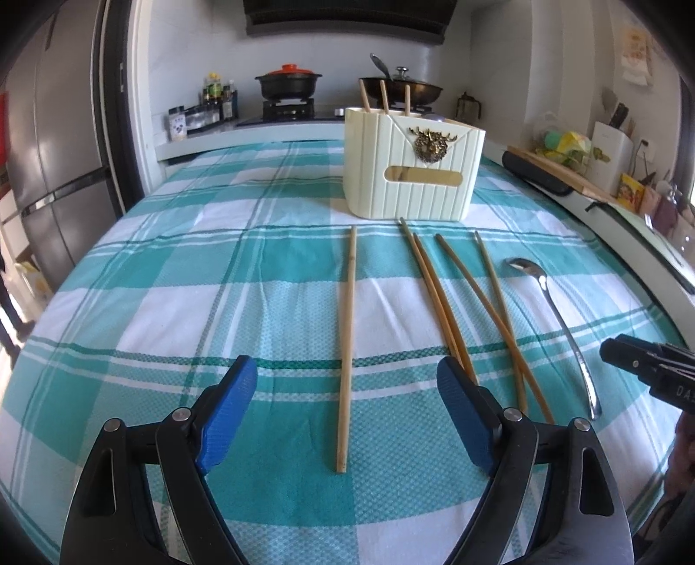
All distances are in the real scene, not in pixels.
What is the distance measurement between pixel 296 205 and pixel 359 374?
245 mm

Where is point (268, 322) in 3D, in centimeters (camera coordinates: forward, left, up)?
(18.1, 5.3, -2.4)

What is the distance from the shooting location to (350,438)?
0.401 ft

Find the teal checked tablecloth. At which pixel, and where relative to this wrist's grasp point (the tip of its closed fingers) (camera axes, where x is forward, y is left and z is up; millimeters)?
[174, 270], offset (93, 167, 52)

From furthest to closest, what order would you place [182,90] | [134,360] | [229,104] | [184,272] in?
[229,104]
[182,90]
[184,272]
[134,360]

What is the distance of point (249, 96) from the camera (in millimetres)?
958

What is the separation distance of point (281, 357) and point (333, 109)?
1.25m

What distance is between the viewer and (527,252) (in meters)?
0.27

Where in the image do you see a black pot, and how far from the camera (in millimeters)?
[289, 85], 719 millimeters

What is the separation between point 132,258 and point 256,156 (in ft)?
1.34

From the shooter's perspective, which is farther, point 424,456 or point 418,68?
point 418,68

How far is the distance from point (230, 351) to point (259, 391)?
3.7 cm

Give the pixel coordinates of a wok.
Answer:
(401,89)

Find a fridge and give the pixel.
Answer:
(52,174)

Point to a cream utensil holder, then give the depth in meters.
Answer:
[412,167], 0.268 meters

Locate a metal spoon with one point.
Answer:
(560, 317)

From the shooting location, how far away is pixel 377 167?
26.5cm

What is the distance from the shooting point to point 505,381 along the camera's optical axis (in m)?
0.15

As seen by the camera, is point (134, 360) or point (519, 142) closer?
point (134, 360)

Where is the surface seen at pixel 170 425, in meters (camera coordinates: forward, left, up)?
(0.061, 0.053, -0.042)

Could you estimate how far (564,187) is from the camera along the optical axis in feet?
1.31

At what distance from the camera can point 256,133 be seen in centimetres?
62.4

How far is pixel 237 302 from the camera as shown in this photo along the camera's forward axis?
19.5 cm
